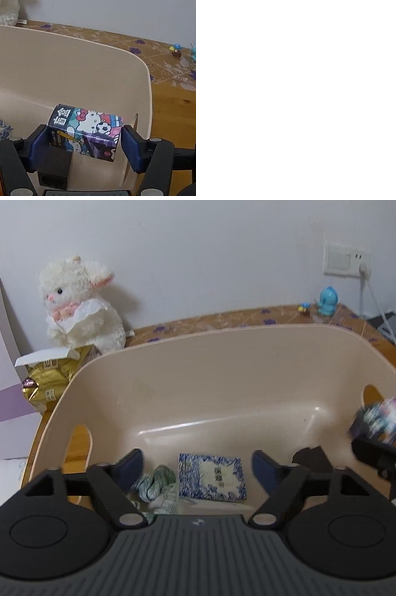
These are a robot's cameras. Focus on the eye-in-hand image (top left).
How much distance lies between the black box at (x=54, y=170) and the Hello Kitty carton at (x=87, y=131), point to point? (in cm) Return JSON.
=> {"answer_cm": 10.8}
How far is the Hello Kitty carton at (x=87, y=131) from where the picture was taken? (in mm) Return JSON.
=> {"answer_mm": 129}
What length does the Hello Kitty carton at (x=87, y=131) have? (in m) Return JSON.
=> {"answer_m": 0.045}
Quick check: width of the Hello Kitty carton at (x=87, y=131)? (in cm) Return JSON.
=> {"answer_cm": 2.8}
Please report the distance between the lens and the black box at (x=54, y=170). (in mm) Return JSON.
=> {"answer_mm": 211}
